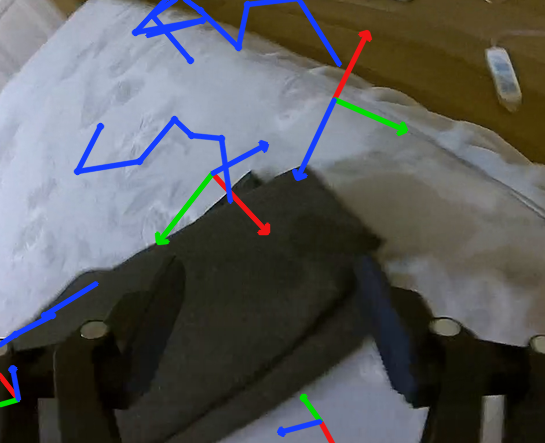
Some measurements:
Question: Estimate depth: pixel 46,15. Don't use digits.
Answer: Fifty-eight inches.

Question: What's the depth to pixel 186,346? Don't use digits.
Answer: Six inches.

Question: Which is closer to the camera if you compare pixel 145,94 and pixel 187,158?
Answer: Pixel 187,158.

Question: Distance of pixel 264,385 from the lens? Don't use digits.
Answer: Five inches.

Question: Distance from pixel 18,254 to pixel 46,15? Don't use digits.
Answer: Seventy-six inches.

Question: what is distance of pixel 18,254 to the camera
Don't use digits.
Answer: Twelve inches.

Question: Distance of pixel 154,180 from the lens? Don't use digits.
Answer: Ten inches.

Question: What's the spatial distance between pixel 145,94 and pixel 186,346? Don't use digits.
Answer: Eleven inches.

